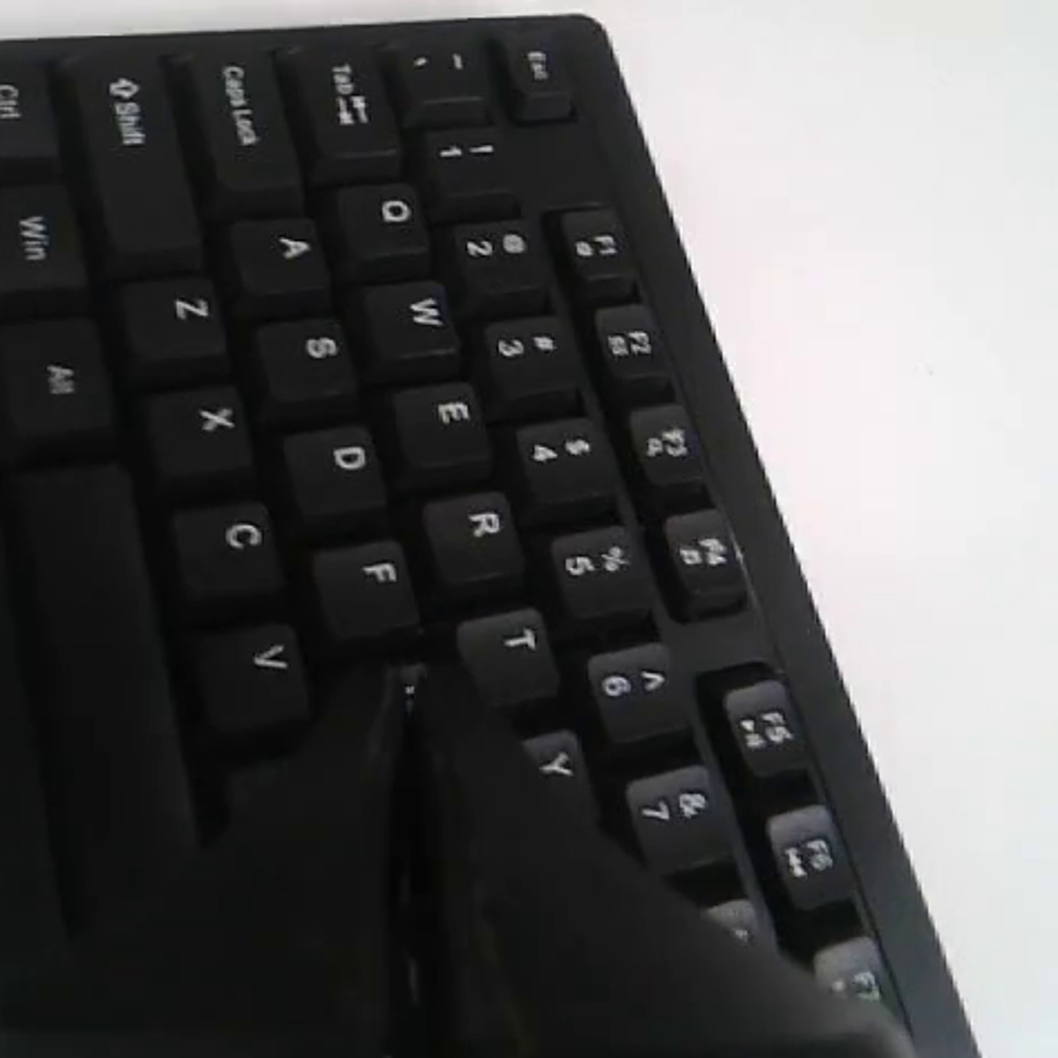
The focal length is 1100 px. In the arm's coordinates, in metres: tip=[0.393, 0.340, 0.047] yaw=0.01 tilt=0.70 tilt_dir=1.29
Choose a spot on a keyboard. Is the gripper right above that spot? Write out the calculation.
Keyboard: pixel (354, 448)
Spot straight below the gripper: (337, 809)
Error right in the image ≈ 0.003 m
Error up in the image ≈ 0.054 m
Image right, in the arm's axes = (cos(yaw), sin(yaw)) = (cos(0.01), sin(0.01)) = (1.000, 0.010)
Image up, in the arm's axes = (-sin(yaw), cos(yaw)) = (-0.010, 1.000)
Move = error right × image right + error up × image up = 0.003 × (1.000, 0.010) + 0.054 × (-0.010, 1.000) = (0.002, 0.054) m
New position = tip + move = (0.393, 0.340) + (0.002, 0.054) = (0.395, 0.394) m
Length of the move = √(0.002² + 0.054²) = 0.054 m
Lined up (within 0.02 m)? 0.054 ≥ 0.02, so no
